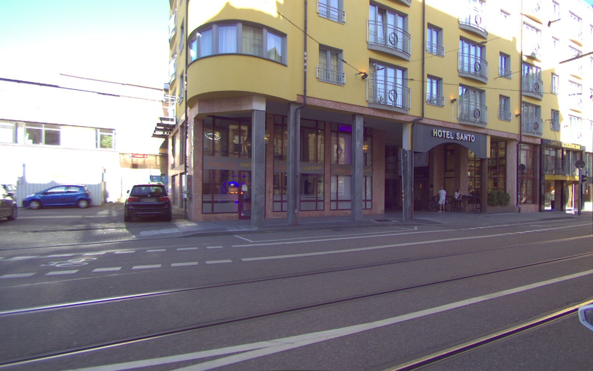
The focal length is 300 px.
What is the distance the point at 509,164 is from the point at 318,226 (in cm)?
1665

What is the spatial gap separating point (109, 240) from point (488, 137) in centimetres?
2344

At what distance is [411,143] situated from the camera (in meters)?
16.4

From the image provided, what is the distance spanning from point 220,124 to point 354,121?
23.9 feet

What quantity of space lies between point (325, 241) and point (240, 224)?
4.39 meters

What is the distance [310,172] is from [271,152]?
380cm

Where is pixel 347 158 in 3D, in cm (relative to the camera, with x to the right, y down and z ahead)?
(288, -165, 1792)

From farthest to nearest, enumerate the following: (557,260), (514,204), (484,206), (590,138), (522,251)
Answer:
(590,138), (514,204), (484,206), (522,251), (557,260)

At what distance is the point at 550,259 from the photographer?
6.77 m

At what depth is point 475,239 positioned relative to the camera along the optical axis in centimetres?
935

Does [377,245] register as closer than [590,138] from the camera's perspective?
Yes

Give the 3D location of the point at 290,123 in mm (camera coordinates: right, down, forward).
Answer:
(-351, -2586, 12815)

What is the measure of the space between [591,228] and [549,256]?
7965 millimetres

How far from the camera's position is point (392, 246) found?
8.19 m

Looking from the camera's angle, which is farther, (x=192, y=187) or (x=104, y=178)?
(x=104, y=178)

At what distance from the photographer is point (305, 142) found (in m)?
21.0

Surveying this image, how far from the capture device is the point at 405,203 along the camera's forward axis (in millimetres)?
16262

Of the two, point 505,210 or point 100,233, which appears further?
point 505,210

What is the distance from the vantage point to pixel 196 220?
44.0ft

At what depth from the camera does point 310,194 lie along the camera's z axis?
16456 mm

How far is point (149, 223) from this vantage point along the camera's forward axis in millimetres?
12385

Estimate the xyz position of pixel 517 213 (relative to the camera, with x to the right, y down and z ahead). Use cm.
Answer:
(1345, 153, 1873)

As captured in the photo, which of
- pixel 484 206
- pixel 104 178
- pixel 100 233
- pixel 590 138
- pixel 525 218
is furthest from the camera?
pixel 590 138
